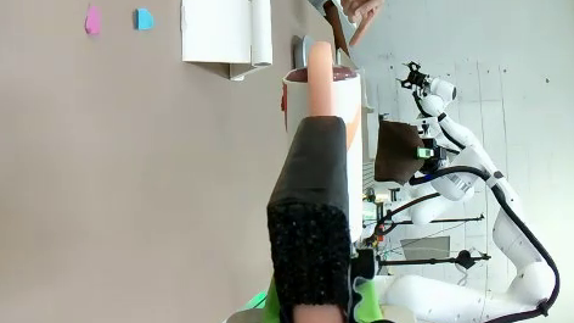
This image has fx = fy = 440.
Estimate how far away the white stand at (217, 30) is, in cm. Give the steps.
True size ≈ 10.9 cm
Endpoints: (181, 30), (270, 30)
Apparent size = 270 − 181 = 89 px
Distance from the camera = focal length × true size / apparent size = 440 × 10.9 / 89 = 53.9 cm
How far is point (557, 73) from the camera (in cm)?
349.1
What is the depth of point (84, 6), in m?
0.35
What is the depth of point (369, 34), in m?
4.20
